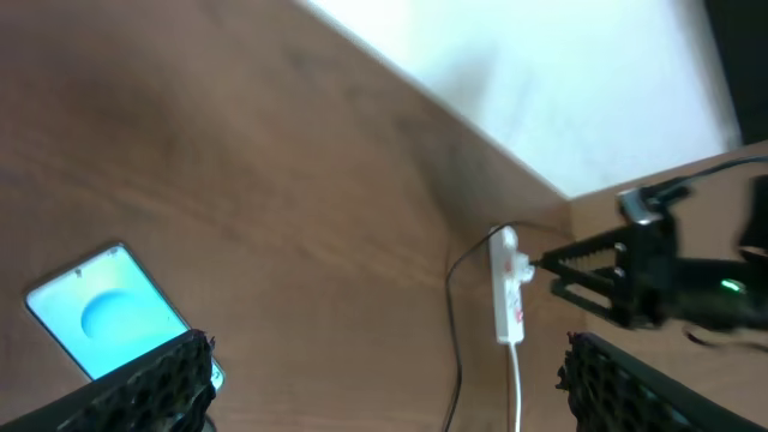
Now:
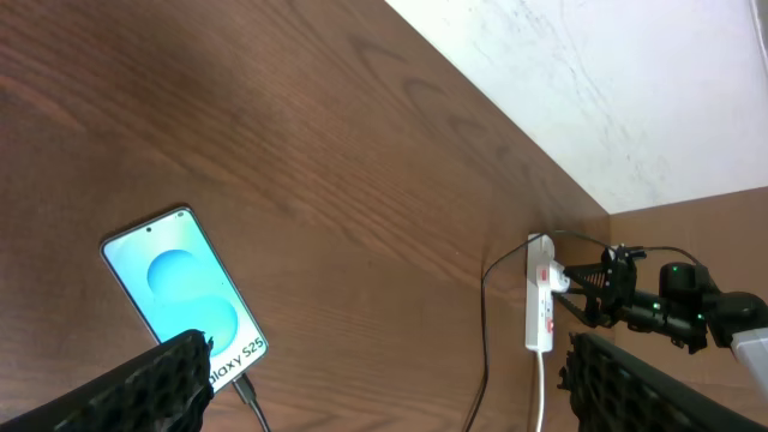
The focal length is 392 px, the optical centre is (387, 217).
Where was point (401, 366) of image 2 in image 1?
[370, 377]
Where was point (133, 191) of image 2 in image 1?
[58, 233]
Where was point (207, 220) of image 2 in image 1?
[144, 253]
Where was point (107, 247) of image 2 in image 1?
[31, 297]
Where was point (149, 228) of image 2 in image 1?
[78, 271]
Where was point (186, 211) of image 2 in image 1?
[120, 247]
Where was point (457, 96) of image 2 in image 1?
[404, 99]
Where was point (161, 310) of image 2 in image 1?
[99, 355]
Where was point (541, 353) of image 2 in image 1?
[514, 344]
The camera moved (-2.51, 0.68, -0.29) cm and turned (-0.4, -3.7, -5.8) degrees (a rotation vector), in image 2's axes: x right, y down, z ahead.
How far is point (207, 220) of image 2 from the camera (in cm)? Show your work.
In image 1: (144, 253)
Lens distortion: small
With the camera's turn undone = (144, 253) rotated by (0.4, 3.7, 5.8) degrees = (176, 226)
Parallax in x = 176 - 207 = -31 px
Pixels from centre = 176 - 387 = -211 px
Depth = (focal length × move right - pixels from centre × move ahead) / parallax = (392 × (-2.51) - (-211) × (-0.29)) / (-31) = (-983.92 - 61.19) / (-31) = -1045.11 / (-31) = 33.7 cm
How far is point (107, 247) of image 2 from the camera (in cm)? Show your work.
In image 1: (31, 297)
Lens distortion: small
With the camera's turn undone = (31, 297) rotated by (0.4, 3.7, 5.8) degrees = (69, 257)
Parallax in x = 69 - 107 = -38 px
Pixels from centre = 69 - 387 = -318 px
Depth = (focal length × move right - pixels from centre × move ahead) / parallax = (392 × (-2.51) - (-318) × (-0.29)) / (-38) = (-983.92 - 92.22) / (-38) = -1076.14 / (-38) = 28.3 cm
